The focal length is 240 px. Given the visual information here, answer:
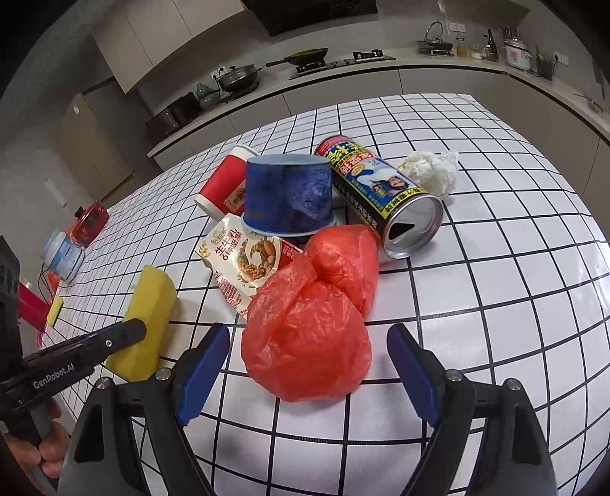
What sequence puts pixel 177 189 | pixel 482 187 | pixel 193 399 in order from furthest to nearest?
pixel 177 189
pixel 482 187
pixel 193 399

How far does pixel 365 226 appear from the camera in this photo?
13.8 cm

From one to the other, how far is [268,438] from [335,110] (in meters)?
0.506

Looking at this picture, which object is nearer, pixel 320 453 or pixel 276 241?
pixel 320 453

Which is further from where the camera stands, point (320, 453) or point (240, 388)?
point (240, 388)

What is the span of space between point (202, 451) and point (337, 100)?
1.668 m

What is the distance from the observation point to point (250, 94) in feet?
4.276

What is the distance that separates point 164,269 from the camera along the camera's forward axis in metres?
0.261

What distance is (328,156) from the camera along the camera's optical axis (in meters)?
0.195

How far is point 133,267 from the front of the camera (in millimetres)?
303

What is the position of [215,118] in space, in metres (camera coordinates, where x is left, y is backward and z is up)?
(0.693, -1.422, 1.088)

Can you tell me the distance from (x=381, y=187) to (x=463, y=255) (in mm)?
81

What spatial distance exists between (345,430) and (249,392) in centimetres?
7.0

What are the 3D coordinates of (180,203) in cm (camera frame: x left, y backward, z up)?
(22.7, -36.5, 10.6)

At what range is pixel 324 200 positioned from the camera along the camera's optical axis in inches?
6.77

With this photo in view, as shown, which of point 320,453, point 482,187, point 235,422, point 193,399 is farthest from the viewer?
point 482,187

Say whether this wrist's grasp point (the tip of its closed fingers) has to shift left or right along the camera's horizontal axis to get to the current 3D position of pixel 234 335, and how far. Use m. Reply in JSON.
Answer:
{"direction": "left", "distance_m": 0.058}

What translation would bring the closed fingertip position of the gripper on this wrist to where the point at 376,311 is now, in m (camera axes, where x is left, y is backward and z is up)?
(-0.045, -0.019, 0.004)

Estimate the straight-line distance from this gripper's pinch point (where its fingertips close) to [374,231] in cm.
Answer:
7.4

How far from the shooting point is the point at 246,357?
10.2cm

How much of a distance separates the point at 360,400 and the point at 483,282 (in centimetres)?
11.5

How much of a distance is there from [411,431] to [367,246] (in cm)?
11.1

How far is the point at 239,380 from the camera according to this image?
148 mm

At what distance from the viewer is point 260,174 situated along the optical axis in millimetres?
156

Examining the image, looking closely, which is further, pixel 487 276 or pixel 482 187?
pixel 482 187

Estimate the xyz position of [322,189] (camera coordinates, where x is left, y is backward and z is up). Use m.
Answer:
(-0.012, -0.167, 0.054)

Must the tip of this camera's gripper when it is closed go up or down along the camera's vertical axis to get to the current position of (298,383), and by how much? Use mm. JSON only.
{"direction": "down", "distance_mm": 20}
